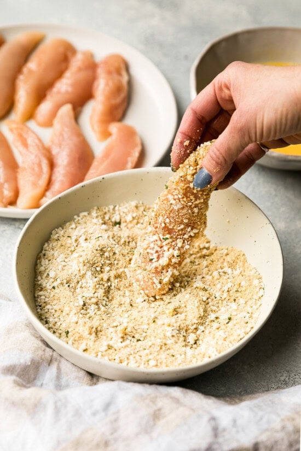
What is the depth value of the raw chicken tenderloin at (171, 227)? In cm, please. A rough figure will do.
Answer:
I'd say 61 centimetres.
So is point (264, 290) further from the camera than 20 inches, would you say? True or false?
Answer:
true
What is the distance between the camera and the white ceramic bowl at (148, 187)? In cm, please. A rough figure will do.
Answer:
Somewhere near 66 centimetres.
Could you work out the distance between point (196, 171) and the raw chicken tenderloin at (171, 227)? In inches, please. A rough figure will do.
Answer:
I'd say 2 inches.
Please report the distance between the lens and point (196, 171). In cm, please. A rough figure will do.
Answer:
The camera is 60 centimetres from point (196, 171).
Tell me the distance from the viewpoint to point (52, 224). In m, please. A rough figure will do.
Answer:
0.64 metres from the camera.
